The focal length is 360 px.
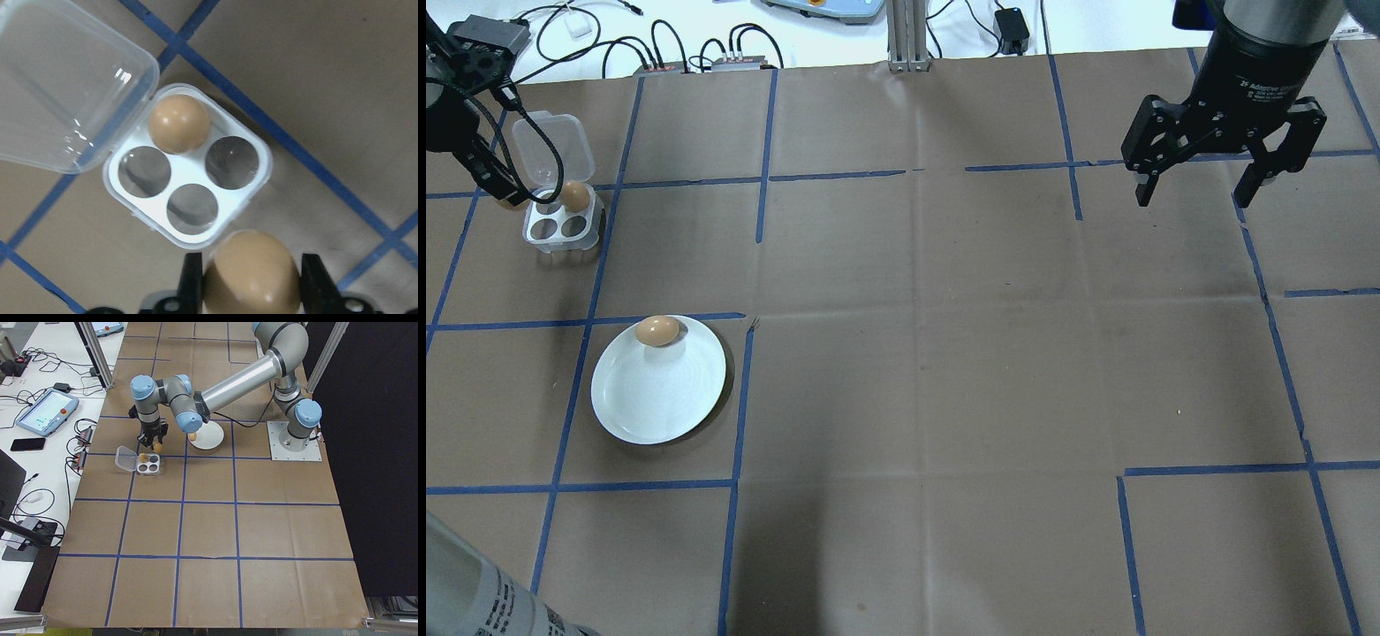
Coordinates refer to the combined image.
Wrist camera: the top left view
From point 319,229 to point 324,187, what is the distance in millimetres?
37

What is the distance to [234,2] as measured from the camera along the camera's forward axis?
0.872ft

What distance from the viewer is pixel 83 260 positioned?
12.54 inches

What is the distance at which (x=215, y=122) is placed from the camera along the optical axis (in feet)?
0.832

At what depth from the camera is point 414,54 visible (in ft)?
0.858

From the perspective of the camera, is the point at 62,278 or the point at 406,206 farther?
the point at 62,278

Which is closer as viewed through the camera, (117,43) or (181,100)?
(181,100)

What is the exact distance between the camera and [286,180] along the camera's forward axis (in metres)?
0.289

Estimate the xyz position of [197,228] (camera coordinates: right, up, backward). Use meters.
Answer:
(-0.009, -0.058, -0.292)

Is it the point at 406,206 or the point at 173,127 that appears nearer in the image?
the point at 173,127

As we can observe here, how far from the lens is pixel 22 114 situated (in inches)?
11.67

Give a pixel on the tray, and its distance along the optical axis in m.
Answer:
[188, 180], 0.267 m

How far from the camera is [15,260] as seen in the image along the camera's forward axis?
1.065ft

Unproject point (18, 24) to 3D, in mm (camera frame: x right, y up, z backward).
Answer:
(-149, 104, -283)

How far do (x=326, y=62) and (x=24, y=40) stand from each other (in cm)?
23.6

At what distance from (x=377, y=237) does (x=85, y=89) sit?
10.49 inches

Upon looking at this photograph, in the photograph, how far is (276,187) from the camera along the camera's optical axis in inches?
11.44

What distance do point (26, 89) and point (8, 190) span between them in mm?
89
